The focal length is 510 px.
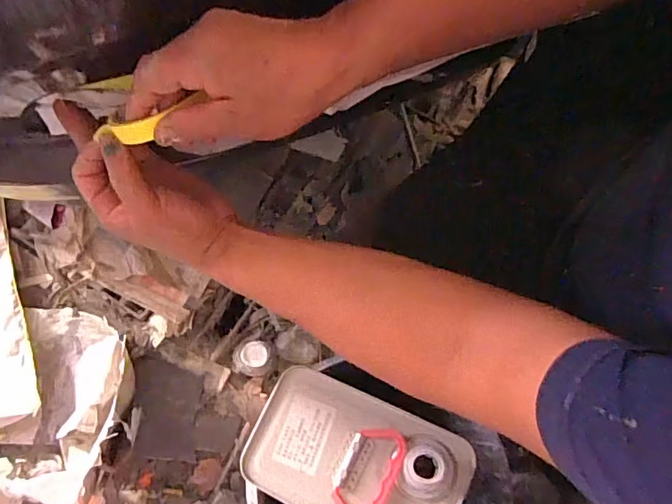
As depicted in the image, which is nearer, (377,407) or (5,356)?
(377,407)

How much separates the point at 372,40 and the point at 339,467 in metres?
0.319

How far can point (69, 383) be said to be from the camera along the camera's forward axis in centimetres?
72.8

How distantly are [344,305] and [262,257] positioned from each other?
83 millimetres

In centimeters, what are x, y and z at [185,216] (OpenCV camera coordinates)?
(-12.4, -2.8, 41.4)

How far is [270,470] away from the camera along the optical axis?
1.357 feet

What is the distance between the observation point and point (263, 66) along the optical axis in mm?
336

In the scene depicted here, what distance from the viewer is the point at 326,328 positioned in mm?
391

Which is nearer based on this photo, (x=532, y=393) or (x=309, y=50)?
(x=532, y=393)

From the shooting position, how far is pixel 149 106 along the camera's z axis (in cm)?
36.9

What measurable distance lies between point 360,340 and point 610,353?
0.545 feet

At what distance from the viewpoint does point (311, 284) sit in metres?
0.402

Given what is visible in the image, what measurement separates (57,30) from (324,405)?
0.487 meters

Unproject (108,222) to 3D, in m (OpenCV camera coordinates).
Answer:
(-0.195, -0.024, 0.424)

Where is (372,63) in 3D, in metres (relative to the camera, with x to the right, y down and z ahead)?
(0.022, -0.120, 0.349)

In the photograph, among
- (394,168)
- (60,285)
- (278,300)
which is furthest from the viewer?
(394,168)

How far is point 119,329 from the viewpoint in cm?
76.3

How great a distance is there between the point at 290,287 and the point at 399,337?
3.90 inches

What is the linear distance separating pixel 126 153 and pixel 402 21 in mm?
222

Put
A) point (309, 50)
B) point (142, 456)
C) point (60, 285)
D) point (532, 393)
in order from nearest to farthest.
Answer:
point (532, 393) → point (309, 50) → point (142, 456) → point (60, 285)

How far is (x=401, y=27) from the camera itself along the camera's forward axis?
0.338 metres

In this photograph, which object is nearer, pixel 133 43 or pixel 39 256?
pixel 133 43

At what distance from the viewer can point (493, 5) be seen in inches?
13.42
